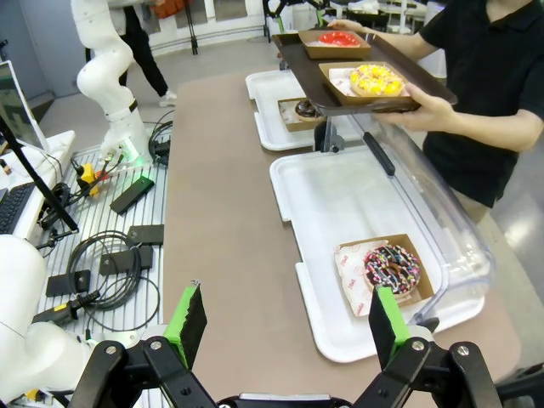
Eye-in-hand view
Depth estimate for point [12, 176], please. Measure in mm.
The depth of point [12, 176] is 954 mm.
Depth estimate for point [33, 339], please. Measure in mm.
The depth of point [33, 339] is 322 mm.
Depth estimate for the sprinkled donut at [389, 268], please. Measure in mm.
The depth of the sprinkled donut at [389, 268] is 470 mm.
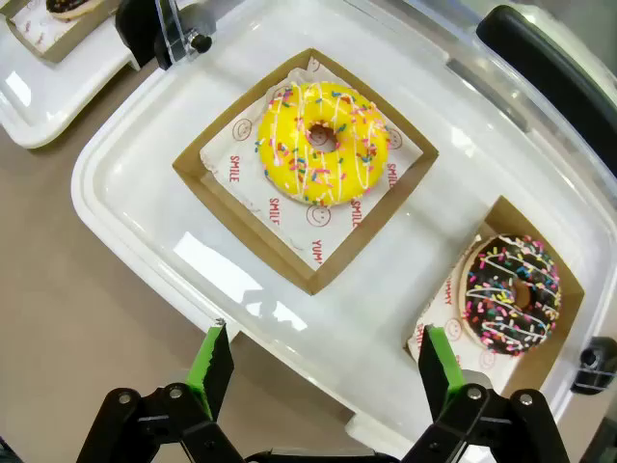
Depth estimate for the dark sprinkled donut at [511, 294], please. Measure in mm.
The depth of the dark sprinkled donut at [511, 294] is 224 mm.
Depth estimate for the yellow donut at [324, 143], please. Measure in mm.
The depth of the yellow donut at [324, 143] is 246 mm.
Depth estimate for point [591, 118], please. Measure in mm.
The depth of point [591, 118] is 72 mm.
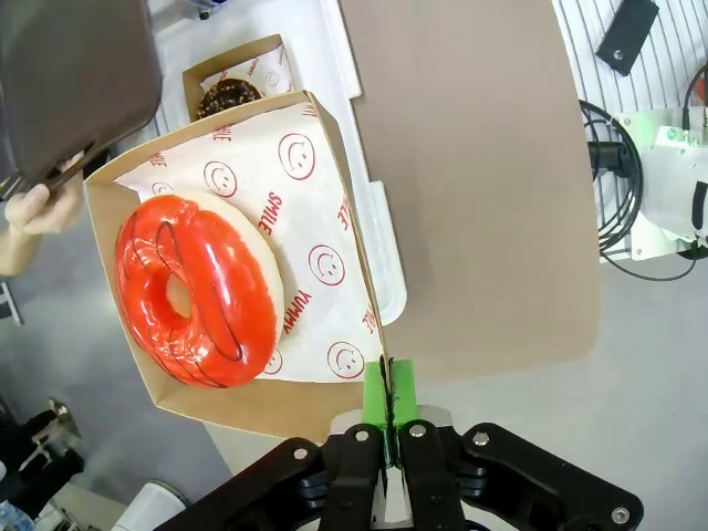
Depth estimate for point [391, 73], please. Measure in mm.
The depth of point [391, 73] is 418 mm.
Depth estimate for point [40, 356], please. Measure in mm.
The depth of point [40, 356] is 2345 mm.
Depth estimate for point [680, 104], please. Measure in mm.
The depth of point [680, 104] is 444 mm.
